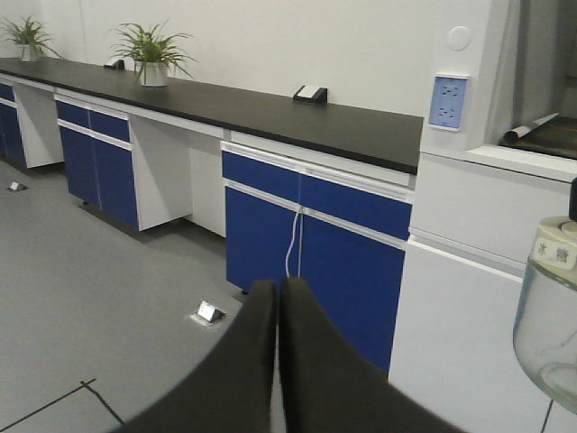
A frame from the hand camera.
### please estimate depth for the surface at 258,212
1625 mm.

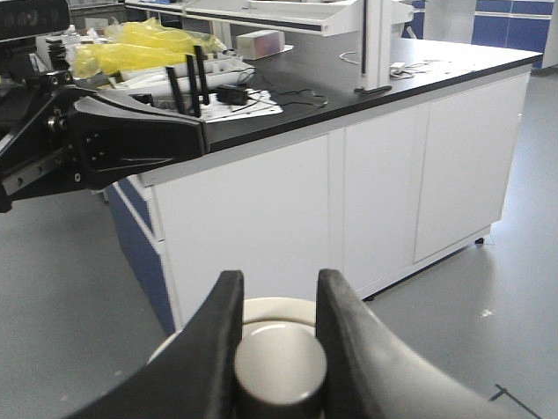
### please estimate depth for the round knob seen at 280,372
88 mm.

